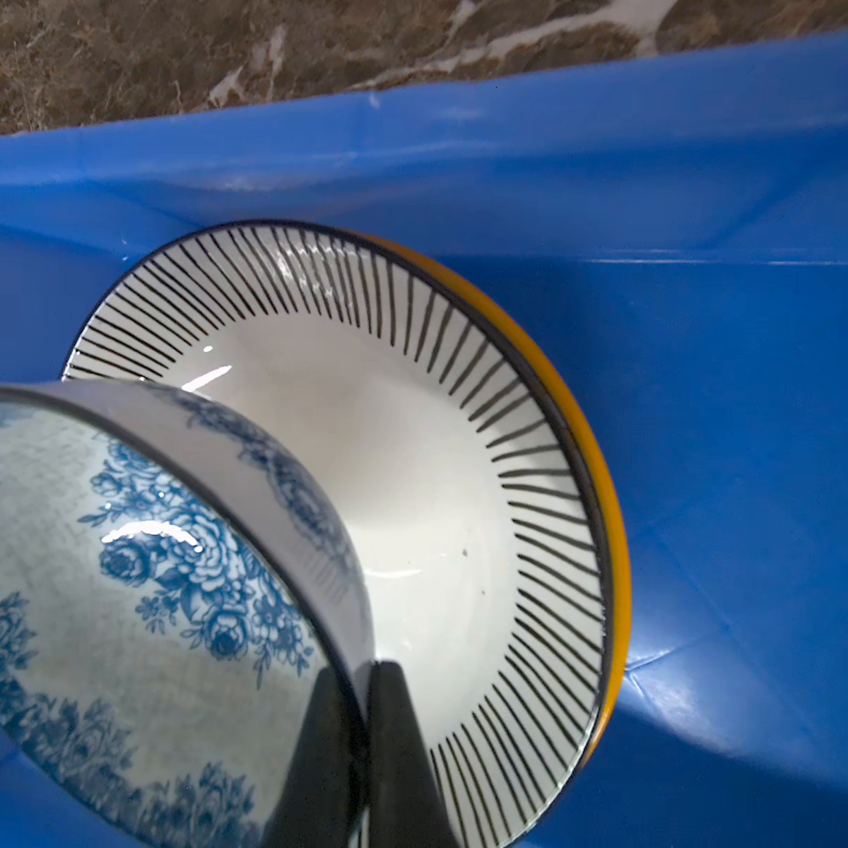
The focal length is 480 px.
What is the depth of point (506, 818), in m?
0.134
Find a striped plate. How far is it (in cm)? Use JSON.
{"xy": [326, 331], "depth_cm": 15.5}
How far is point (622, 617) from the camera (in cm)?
11.8
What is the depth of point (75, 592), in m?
0.135
